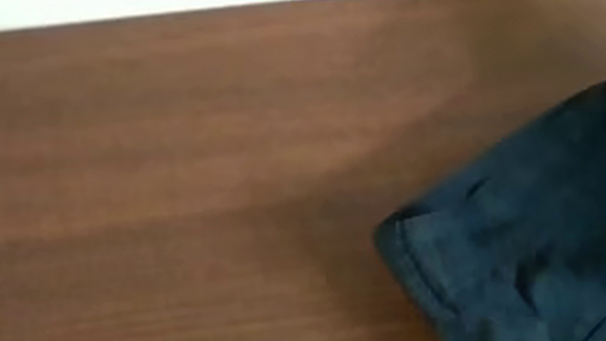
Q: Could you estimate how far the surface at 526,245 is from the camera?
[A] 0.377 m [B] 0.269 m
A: A
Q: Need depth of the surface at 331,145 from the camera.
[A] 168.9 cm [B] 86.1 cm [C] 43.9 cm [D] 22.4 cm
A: C
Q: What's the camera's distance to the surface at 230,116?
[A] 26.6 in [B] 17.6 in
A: B
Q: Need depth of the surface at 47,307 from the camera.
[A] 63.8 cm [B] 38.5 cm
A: B
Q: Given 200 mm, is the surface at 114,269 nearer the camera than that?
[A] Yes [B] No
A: B
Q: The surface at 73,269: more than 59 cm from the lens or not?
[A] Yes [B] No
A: B
